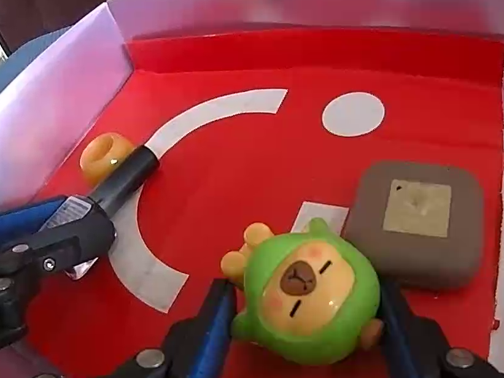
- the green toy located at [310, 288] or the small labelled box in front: The green toy
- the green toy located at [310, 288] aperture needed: 38 mm
